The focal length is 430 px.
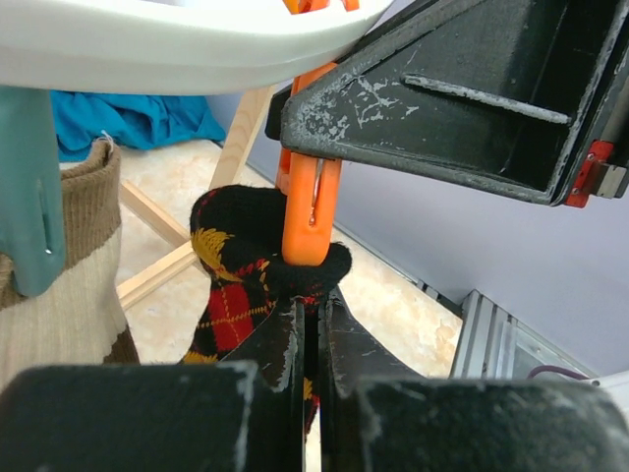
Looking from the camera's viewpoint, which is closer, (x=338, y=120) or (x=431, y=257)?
(x=338, y=120)

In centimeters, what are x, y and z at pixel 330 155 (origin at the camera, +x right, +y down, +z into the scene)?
(0.4, -2.1, 11.2)

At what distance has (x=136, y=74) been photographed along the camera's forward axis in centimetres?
6.9

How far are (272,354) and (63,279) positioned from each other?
0.233 feet

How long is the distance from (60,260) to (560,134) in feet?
0.455

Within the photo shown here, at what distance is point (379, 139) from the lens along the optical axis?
0.115 m

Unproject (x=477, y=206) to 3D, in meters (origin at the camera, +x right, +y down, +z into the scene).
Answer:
(0.256, -0.046, 0.668)

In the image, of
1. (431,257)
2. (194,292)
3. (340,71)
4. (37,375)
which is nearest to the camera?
(37,375)

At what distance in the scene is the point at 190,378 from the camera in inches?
1.31

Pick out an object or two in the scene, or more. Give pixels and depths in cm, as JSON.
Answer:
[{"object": "teal clip", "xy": [18, 186], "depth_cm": 8.5}]

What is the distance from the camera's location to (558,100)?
117 mm

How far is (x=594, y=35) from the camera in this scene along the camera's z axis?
10.8cm

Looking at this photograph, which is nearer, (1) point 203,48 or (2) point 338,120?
(1) point 203,48

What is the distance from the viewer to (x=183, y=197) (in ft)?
1.987

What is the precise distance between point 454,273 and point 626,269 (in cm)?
24.8

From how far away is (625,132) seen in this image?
0.374 ft

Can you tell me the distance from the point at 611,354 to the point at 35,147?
85.1 cm

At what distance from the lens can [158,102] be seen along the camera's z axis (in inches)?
25.79
